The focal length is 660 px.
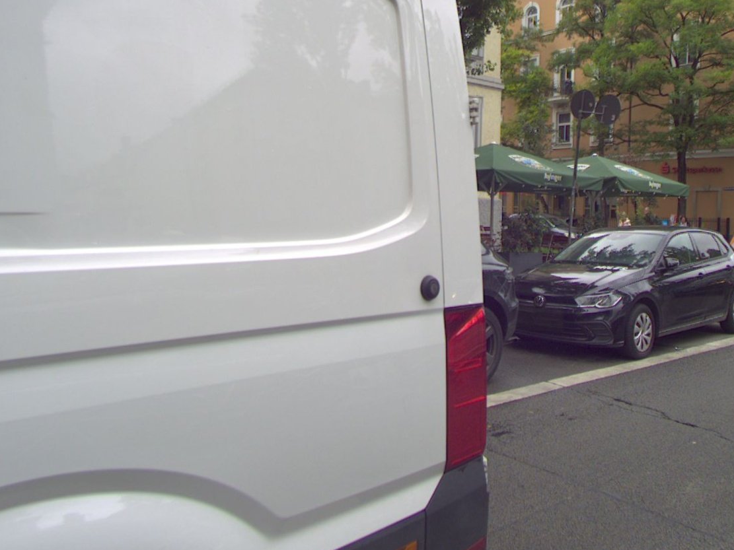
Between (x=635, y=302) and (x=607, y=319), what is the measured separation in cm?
38

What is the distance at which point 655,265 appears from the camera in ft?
23.9

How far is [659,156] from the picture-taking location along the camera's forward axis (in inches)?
1421

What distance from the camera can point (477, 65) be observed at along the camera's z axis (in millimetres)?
1562

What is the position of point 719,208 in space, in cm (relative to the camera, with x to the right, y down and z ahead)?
(1891, -336, 3352)

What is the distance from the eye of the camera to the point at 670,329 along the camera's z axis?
7418 millimetres

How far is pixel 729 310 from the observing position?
831 centimetres

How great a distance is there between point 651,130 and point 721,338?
92.8 ft

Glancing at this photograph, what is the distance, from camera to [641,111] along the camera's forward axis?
3680cm

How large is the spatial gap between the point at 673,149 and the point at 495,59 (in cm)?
3789

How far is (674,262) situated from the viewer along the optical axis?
293 inches

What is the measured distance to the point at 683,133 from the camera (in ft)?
103

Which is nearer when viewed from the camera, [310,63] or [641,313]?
[310,63]

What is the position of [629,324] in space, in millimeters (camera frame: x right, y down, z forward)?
(2869, 516, 6973)

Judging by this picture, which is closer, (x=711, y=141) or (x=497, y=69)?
(x=497, y=69)

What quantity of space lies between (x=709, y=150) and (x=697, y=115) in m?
4.36

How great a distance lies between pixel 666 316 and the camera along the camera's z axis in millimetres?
7360

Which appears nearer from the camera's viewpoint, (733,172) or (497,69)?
(497,69)

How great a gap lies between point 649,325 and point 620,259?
2.99 feet

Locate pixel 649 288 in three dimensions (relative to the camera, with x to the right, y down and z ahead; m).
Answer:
(3.13, 0.14, 7.05)

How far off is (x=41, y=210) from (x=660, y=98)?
39937mm

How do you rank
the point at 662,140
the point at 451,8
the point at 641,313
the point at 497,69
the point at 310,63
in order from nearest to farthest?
the point at 310,63 → the point at 451,8 → the point at 497,69 → the point at 641,313 → the point at 662,140

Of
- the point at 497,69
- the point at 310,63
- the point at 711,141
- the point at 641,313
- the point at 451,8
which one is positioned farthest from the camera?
the point at 711,141
